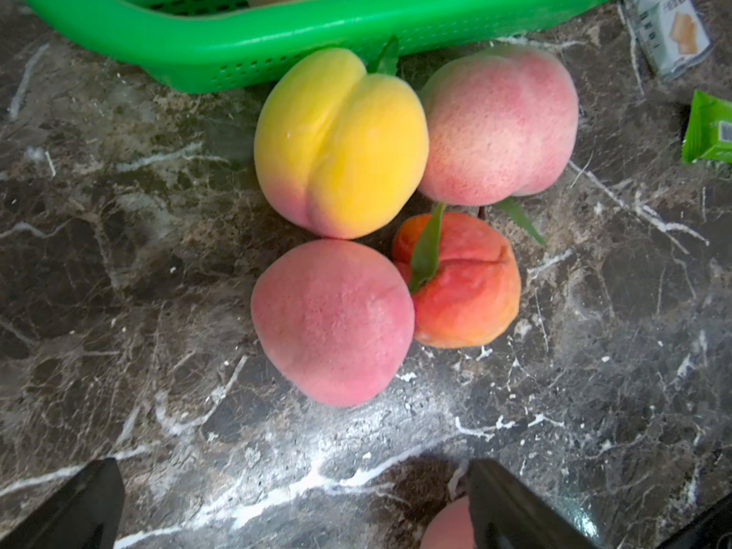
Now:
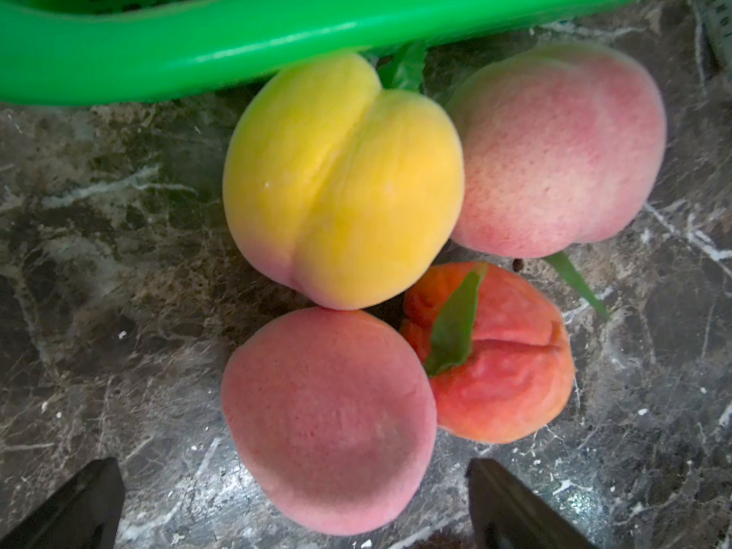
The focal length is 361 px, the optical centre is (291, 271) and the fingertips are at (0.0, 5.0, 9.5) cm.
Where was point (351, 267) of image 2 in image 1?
[348, 197]
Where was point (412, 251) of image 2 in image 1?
[392, 186]
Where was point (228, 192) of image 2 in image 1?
[258, 147]
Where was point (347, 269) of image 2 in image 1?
[345, 199]
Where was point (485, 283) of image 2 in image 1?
[448, 217]
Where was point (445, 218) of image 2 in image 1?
[415, 160]
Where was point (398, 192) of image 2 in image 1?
[378, 139]
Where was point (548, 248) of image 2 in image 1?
[496, 192]
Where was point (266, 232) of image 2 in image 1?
[286, 169]
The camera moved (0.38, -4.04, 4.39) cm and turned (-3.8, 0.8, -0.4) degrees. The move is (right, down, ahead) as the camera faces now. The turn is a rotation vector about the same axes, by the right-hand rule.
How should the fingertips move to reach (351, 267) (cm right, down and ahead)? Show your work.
Match in image 1: (348, 197)
Lens distortion: small
Without the rotation = (348, 197) rotated by (3.8, -0.8, 0.4) degrees = (344, 172)
Shift in y = 172 - 267 = -95 px
Pixels from centre = 172 - 271 = -99 px
Depth = (focal length * move down - pixels from centre * move ahead) / shift = (361 * (-4.04) - (-99) * 4.39) / (-95) = (-1458.44 - (-434.61)) / (-95) = -1023.83 / (-95) = 10.8 cm
Right of the camera = (x - centre x) * depth / focal length = (351 - 291) * 10.8 / 361 = 1.8 cm
Down from the camera = (y - centre y) * depth / focal length = (267 - 271) * 10.8 / 361 = -0.1 cm
Offset = (right, down, depth) - fingertips = (1.8, -0.1, 10.8) - (0.0, 5.0, 9.5) = (1.8, -5.1, 1.3) cm
Between the fingers? no
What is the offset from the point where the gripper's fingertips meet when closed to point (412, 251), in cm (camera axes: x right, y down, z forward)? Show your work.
Match in image 1: (392, 186)
Lens distortion: small
Without the rotation = (392, 186) rotated by (3.8, -0.8, 0.4) degrees = (389, 161)
Shift in y = 161 - 251 = -90 px
Pixels from centre = 161 - 271 = -110 px
Depth = (focal length * move down - pixels from centre * move ahead) / shift = (361 * (-4.04) - (-110) * 4.39) / (-90) = (-1458.44 - (-482.9)) / (-90) = -975.54 / (-90) = 10.8 cm
Right of the camera = (x - centre x) * depth / focal length = (412 - 291) * 10.8 / 361 = 3.6 cm
Down from the camera = (y - centre y) * depth / focal length = (251 - 271) * 10.8 / 361 = -0.6 cm
Offset = (right, down, depth) - fingertips = (3.6, -0.6, 10.8) - (0.0, 5.0, 9.5) = (3.6, -5.6, 1.3) cm
Between the fingers? no
